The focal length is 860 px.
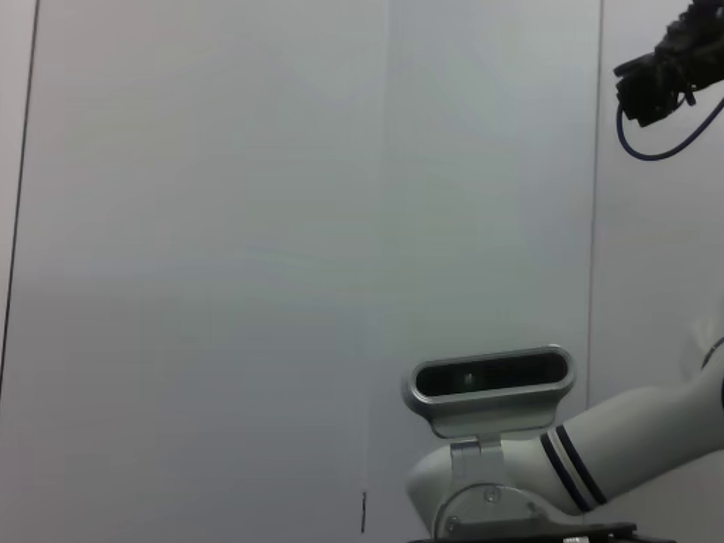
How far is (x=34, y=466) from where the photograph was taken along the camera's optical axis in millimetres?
852

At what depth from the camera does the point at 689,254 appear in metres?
1.529

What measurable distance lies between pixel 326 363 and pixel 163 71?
14.14 inches

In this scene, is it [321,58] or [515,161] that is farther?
[515,161]

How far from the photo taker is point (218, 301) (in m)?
0.882

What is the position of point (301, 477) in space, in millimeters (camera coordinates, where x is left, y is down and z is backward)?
(62, 209, -866)

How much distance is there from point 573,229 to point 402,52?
442 mm

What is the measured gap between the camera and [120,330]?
0.873 metres

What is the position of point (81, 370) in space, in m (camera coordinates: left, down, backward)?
(0.286, 0.101, -0.865)

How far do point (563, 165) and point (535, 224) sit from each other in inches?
4.60

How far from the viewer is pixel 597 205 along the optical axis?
1.508 metres

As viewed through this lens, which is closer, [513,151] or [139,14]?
[139,14]

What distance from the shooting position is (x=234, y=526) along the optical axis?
2.814 ft

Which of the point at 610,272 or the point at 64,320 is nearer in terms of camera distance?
the point at 64,320

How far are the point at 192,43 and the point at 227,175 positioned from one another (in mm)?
155

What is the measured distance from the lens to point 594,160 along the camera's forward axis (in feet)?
5.022

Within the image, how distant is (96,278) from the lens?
87.9cm

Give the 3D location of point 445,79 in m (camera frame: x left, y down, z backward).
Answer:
(-0.152, -0.352, -1.596)

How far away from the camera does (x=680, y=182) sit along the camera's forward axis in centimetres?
154.3

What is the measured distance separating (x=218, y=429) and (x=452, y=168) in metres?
0.782

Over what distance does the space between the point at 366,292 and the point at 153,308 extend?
221 millimetres
